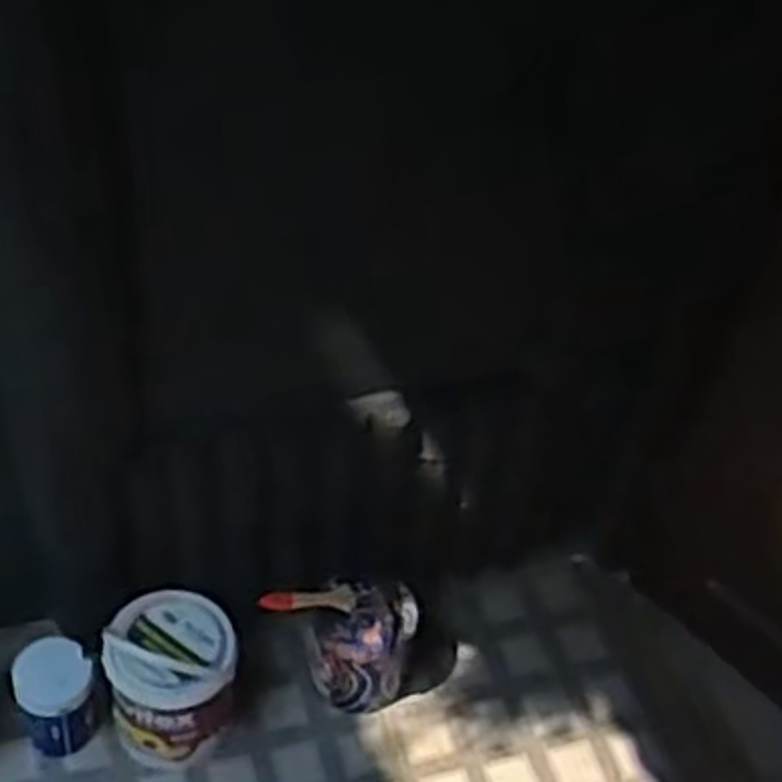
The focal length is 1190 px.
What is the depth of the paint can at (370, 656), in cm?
180.3
